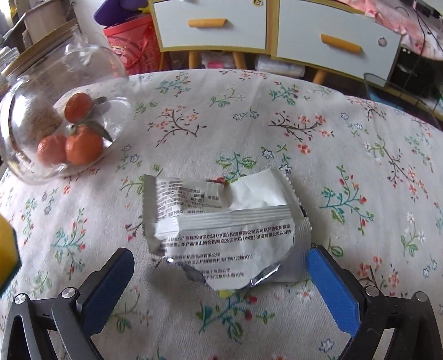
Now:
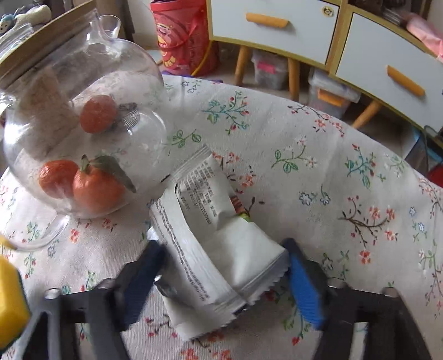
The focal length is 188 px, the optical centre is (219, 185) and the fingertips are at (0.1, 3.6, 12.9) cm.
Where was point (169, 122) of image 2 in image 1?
[132, 101]
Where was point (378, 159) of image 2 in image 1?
[300, 88]
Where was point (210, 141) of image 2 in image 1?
[163, 103]
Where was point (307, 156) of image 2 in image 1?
[236, 95]
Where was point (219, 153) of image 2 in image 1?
[170, 108]
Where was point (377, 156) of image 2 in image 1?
[299, 86]
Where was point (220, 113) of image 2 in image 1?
[169, 86]
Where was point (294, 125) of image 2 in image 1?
[225, 80]
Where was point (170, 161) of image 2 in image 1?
[135, 122]
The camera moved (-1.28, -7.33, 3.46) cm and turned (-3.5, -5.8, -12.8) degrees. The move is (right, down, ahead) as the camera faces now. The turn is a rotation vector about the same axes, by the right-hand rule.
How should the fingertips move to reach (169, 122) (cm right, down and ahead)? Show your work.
Same point in image 1: (132, 101)
Lens distortion: too large to triangulate
Depth ≈ 15.9 cm
Right of the camera ≈ -4.6 cm
Down from the camera ≈ -5.7 cm
Offset = (right, down, depth) - fingertips = (-4.6, -5.7, 15.9) - (0.1, 3.6, 12.9) = (-4.7, -9.3, 3.0) cm
Between the fingers? no
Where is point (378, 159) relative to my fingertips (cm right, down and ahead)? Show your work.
Same point in image 1: (300, 88)
Lens distortion: too large to triangulate
Depth ≈ 13.5 cm
Right of the camera ≈ 15.6 cm
Down from the camera ≈ -2.5 cm
Offset = (right, down, depth) - fingertips = (15.6, -2.5, 13.5) - (0.1, 3.6, 12.9) = (15.5, -6.1, 0.6) cm
Between the fingers? no
